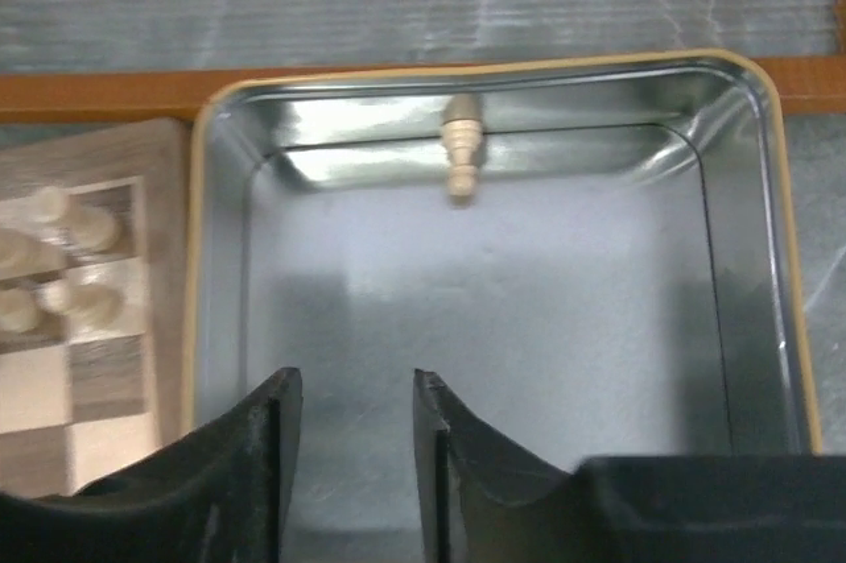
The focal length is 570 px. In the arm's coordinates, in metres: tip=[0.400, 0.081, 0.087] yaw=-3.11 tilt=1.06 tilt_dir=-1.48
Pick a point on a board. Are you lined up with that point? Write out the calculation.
Board: pixel (28, 415)
Where the gripper would land, going straight down: (384, 397)
Error right in the picture: about -0.132 m
Error up in the picture: about -0.008 m
Picture right, in the arm's axes = (cos(yaw), sin(yaw)) = (cos(-3.11), sin(-3.11)) = (-1.000, -0.032)
Picture up, in the arm's axes = (-sin(yaw), cos(yaw)) = (0.032, -1.000)
Move = error right * picture right + error up * picture up = -0.132 * (-1.000, -0.032) + (-0.008) * (0.032, -1.000) = (0.132, 0.012) m
New position = tip + move = (0.400, 0.081) + (0.132, 0.012) = (0.532, 0.093) m
Distance to move = sqrt(0.132^2 + 0.012^2) = 0.133 m
Lined up (within 0.02 m)? 0.133 >= 0.02, so no
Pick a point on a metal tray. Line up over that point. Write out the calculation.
Metal tray: pixel (591, 297)
Where the gripper would land, going straight down: (384, 397)
Error right in the picture: about 0.080 m
Error up in the picture: about 0.038 m
Picture right, in the arm's axes = (cos(yaw), sin(yaw)) = (cos(-3.11), sin(-3.11)) = (-1.000, -0.032)
Picture up, in the arm's axes = (-sin(yaw), cos(yaw)) = (0.032, -1.000)
Move = error right * picture right + error up * picture up = 0.080 * (-1.000, -0.032) + 0.038 * (0.032, -1.000) = (-0.079, -0.041) m
New position = tip + move = (0.400, 0.081) + (-0.079, -0.041) = (0.321, 0.040) m
Distance to move = sqrt((-0.079)^2 + (-0.041)^2) = 0.089 m
Lined up already (within 0.02 m)? 0.089 >= 0.02, so no
